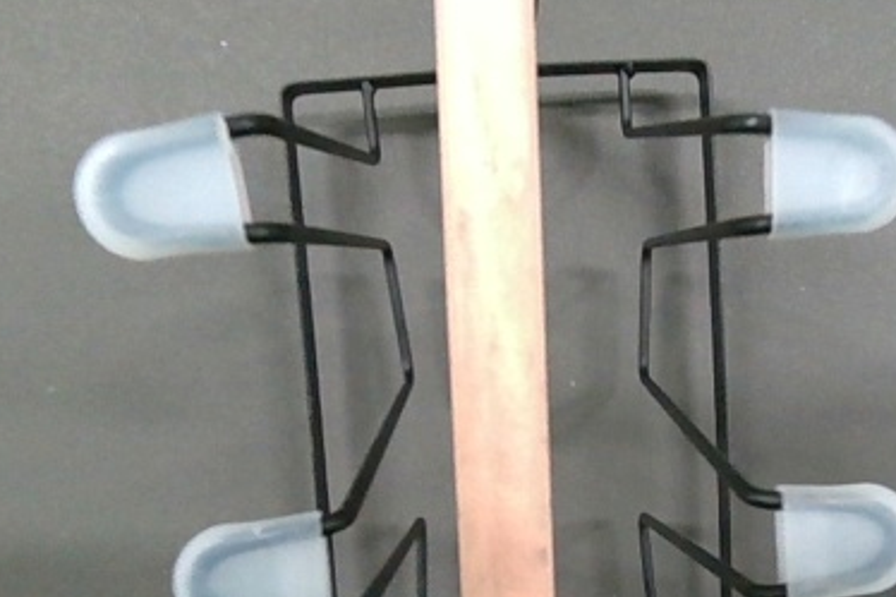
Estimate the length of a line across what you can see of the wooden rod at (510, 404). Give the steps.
Physical size ~ 1.3 cm
Edges: (452, 406), (546, 403)
Size in pixels = sqrt((546 - 452)**2 + (406 - 403)**2) = 94 px
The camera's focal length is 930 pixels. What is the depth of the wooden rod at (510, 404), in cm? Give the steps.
Depth = focal length * physical size / size in pixels = 930 * 1.3 / 94 = 12.9 cm
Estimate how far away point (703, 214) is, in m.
0.319
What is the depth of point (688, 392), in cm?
32.5
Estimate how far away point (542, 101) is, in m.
0.313
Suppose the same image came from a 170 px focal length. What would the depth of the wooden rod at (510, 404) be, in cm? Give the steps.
Depth = focal length * physical size / size in pixels = 170 * 1.3 / 94 = 2.4 cm
